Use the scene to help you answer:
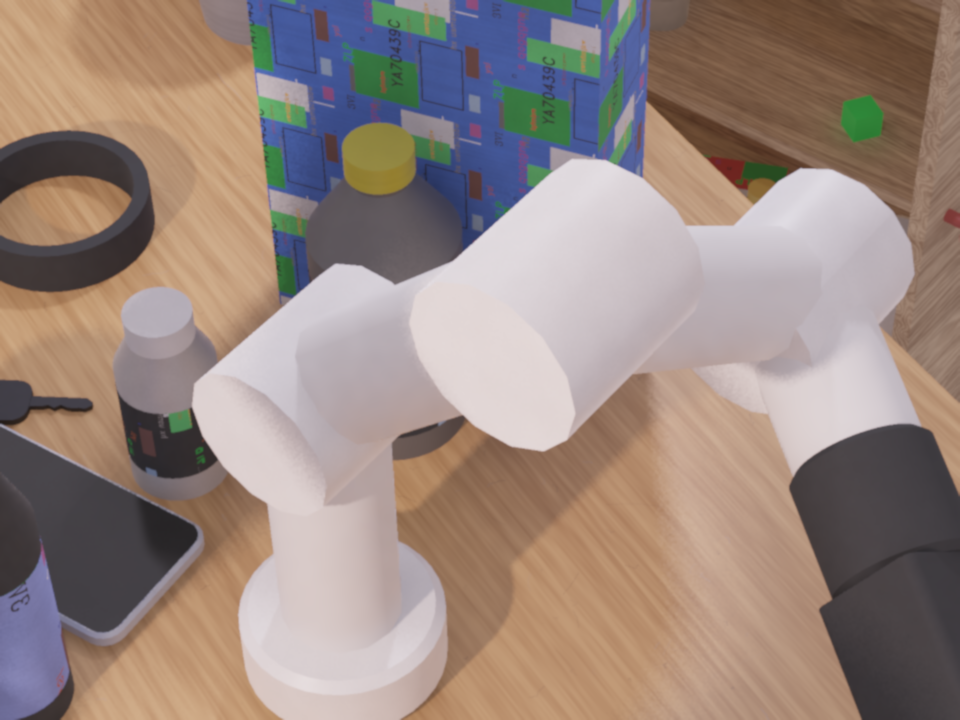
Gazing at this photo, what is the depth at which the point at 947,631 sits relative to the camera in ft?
2.688

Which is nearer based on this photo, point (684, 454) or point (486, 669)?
point (486, 669)

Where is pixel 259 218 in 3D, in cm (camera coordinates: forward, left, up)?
(120.1, 10.9, 7.0)

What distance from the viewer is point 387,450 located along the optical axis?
91.0 centimetres

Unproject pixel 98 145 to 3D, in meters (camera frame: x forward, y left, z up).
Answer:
(1.204, 0.190, 0.107)

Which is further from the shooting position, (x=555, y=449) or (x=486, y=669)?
(x=555, y=449)

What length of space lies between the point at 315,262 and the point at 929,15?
145.0cm

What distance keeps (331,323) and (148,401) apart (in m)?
0.201

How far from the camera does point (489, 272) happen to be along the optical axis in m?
0.734

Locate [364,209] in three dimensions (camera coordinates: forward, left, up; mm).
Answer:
(1003, 48, 62)

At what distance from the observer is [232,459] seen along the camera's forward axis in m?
0.896

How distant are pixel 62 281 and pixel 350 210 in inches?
8.49

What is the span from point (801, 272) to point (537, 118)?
0.185 meters

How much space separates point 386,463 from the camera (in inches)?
35.96

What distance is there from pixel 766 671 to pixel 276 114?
322 millimetres

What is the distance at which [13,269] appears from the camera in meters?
1.161

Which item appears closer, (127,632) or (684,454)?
(127,632)

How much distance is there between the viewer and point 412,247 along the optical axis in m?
1.008

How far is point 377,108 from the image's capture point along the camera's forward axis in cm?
104.0

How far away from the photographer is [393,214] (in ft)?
3.291

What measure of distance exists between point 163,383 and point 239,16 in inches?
12.48
